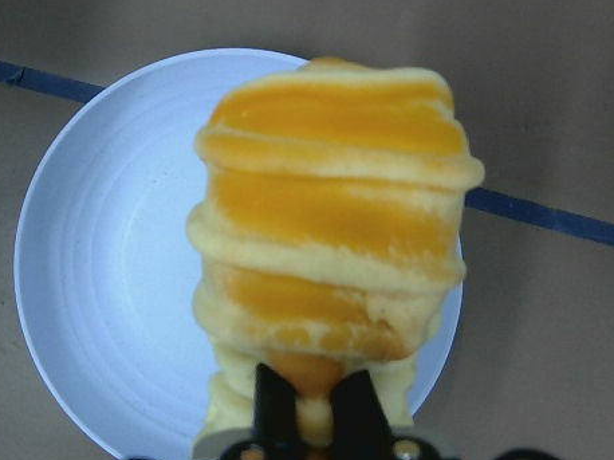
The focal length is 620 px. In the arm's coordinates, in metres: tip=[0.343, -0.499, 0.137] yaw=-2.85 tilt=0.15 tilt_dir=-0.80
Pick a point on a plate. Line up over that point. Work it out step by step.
Plate: at (107, 267)
Going straight down, the gripper lands at: (310, 401)
Offset right in the image ≈ -0.098 m
Offset up in the image ≈ 0.019 m
Image right, in the arm's axes = (cos(yaw), sin(yaw)) = (cos(-2.85), sin(-2.85)) = (-0.958, -0.287)
Image up, in the arm's axes = (-sin(yaw), cos(yaw)) = (0.287, -0.958)
Move = offset right × image right + offset up × image up = -0.098 × (-0.958, -0.287) + 0.019 × (0.287, -0.958) = (0.099, 0.010) m
Target = tip + move = (0.343, -0.499) + (0.099, 0.010) = (0.442, -0.489) m
Distance to move = √(0.099² + 0.010²) = 0.100 m
Lined up to begin with (within 0.02 m)? 0.100 ≥ 0.02, so no
